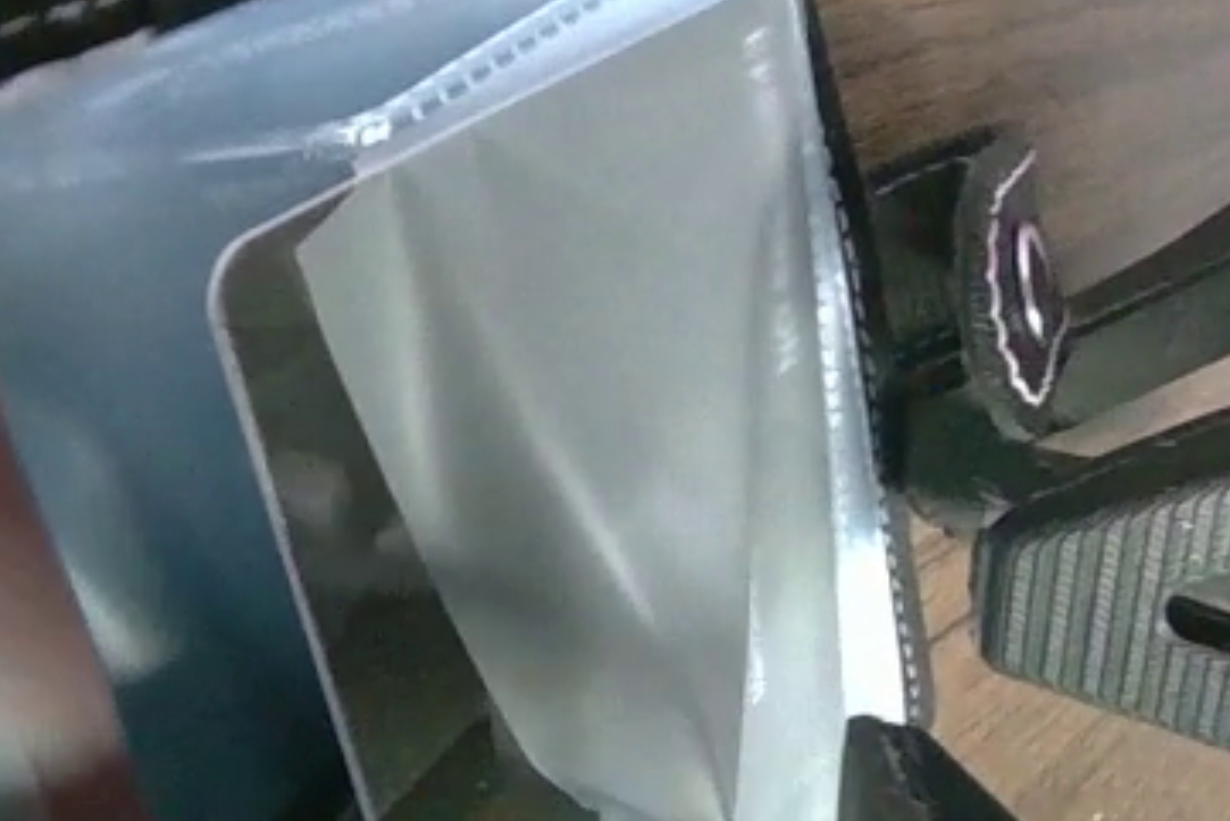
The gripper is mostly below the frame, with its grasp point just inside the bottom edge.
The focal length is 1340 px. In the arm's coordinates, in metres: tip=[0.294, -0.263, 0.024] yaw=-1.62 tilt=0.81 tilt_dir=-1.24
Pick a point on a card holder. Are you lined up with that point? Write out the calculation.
Card holder: pixel (45, 359)
Spot straight below the gripper: (568, 771)
Error right in the image ≈ -0.034 m
Error up in the image ≈ 0.036 m
Image right, in the arm's axes = (cos(yaw), sin(yaw)) = (cos(-1.62), sin(-1.62)) = (-0.049, -0.999)
Image up, in the arm's axes = (-sin(yaw), cos(yaw)) = (0.999, -0.049)
Move = error right · image right + error up · image up = -0.034 · (-0.049, -0.999) + 0.036 · (0.999, -0.049) = (0.038, 0.032) m
Target = tip + move = (0.294, -0.263) + (0.038, 0.032) = (0.332, -0.231) m
Length of the move = √(0.038² + 0.032²) = 0.050 m
Lined up (within 0.02 m)? 0.050 ≥ 0.02, so no
